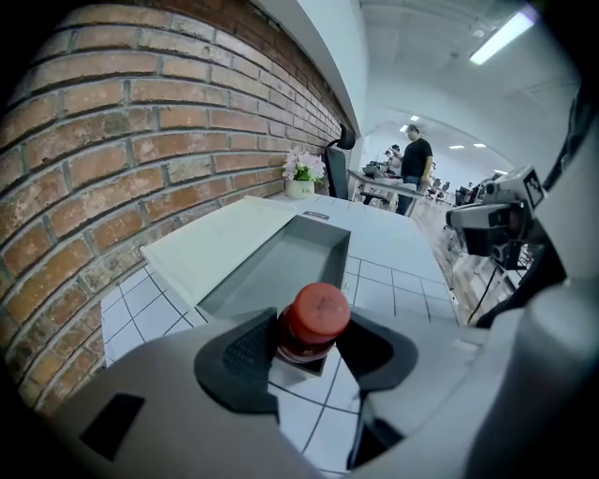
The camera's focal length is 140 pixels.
> How far does the surface at 312,171 lie from the point of view of this shot?
Options: 27 cm | 50 cm
50 cm
> Which is the closer of the two, the surface at 307,166 or the surface at 171,217?
Options: the surface at 307,166 | the surface at 171,217
the surface at 171,217
> What is the direct line distance between the open grey box near 284,257 and the red cap near 315,320?
Options: 30 cm | 10 cm | 21 cm | 14 cm
21 cm
> What's the z-distance of the red cap near 315,320 from the camera?
Options: 12 cm | 6 cm | 3 cm
6 cm
> How far does the open grey box near 284,257 lie from the point of view of this shot?
Options: 27 cm | 17 cm
27 cm
> Could you estimate how far the surface at 338,328 is from the camera?
Options: 12 cm | 6 cm
6 cm
